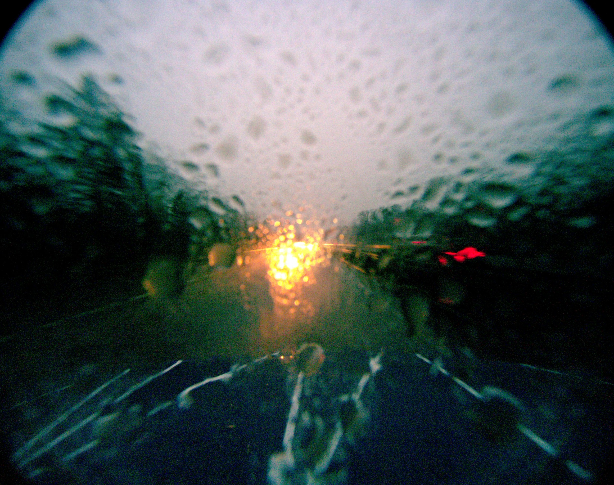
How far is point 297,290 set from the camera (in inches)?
282

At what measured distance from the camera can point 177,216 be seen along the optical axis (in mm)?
41095

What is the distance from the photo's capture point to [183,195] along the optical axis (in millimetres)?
39854

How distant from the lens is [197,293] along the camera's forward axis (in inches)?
298

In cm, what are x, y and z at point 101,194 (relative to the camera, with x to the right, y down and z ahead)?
(-2746, -664, 2861)

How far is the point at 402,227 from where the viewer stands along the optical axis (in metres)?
71.7

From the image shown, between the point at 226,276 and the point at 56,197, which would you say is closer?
the point at 226,276

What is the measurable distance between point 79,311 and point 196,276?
19.6 ft

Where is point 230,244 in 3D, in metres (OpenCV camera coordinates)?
(-16.43, 0.03, 45.31)

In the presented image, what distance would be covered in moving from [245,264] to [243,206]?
6322cm

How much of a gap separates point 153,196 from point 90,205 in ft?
34.3

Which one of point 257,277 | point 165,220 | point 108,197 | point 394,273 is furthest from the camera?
point 165,220

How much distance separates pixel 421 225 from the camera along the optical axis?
78055 millimetres

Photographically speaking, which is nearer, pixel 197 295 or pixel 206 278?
pixel 197 295

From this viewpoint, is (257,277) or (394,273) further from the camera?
(257,277)

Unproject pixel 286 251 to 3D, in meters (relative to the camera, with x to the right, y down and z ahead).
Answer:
(-3.39, 0.95, 33.23)

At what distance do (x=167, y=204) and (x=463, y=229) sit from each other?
5524cm

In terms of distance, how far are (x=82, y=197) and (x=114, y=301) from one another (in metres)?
29.0

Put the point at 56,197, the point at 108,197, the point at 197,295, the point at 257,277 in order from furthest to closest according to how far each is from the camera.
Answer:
the point at 108,197, the point at 56,197, the point at 257,277, the point at 197,295

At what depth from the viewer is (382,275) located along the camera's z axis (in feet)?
31.4

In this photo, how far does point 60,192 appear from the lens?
28610 millimetres

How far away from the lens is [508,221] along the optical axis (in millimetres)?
34470

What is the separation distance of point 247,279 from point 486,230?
51272 millimetres
